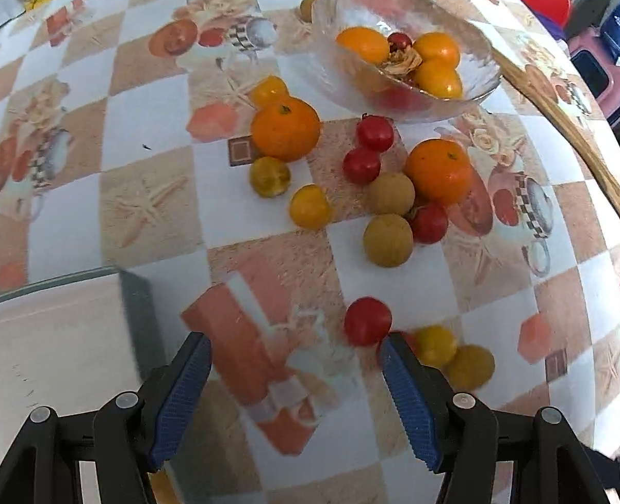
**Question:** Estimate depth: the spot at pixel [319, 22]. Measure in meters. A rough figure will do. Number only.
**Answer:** 0.16

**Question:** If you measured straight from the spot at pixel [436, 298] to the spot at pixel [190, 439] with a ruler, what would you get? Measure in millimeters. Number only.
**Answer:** 152

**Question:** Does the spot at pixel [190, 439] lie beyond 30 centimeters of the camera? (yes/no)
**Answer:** No

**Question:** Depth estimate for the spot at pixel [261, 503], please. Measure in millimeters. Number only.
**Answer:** 129

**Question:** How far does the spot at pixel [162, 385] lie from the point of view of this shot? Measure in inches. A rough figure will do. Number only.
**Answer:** 3

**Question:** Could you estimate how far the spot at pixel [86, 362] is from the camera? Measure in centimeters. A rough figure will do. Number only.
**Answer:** 13

